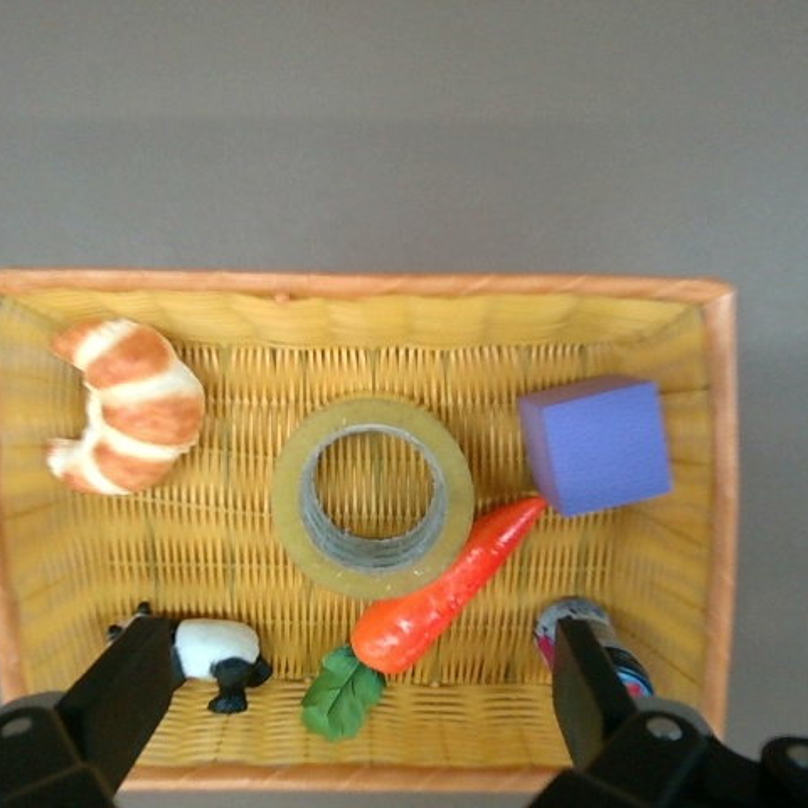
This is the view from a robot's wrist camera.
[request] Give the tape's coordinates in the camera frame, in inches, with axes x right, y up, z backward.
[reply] (-1.1, -3.4, -14.3)
